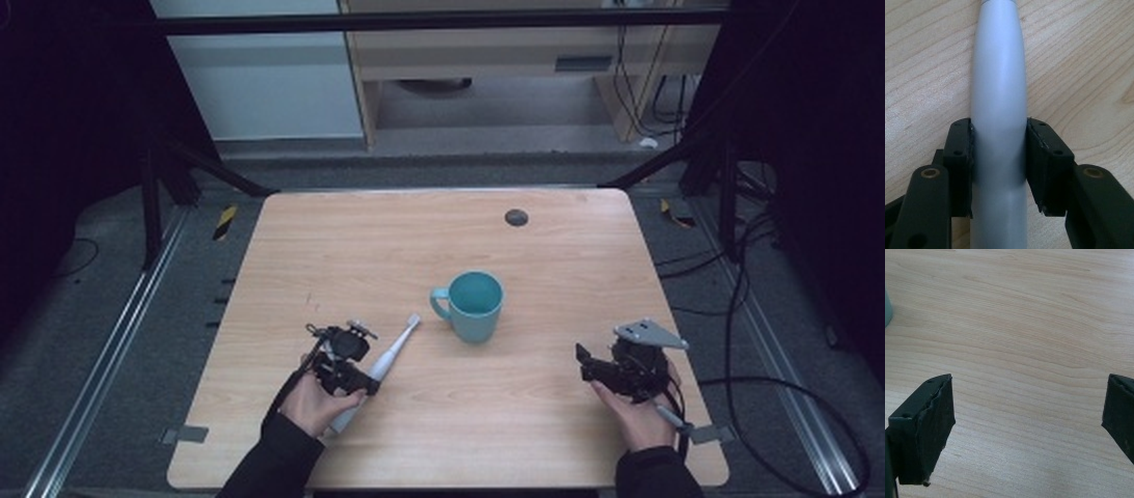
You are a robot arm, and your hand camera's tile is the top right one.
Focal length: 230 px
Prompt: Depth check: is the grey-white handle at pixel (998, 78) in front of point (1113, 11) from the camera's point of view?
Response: yes

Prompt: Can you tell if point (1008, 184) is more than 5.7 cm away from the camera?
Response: yes

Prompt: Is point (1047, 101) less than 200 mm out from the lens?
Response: yes

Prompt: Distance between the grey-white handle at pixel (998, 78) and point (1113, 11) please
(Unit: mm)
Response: about 86 mm

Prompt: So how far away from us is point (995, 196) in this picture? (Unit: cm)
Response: about 8.3 cm

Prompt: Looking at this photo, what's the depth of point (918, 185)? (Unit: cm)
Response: about 6.0 cm

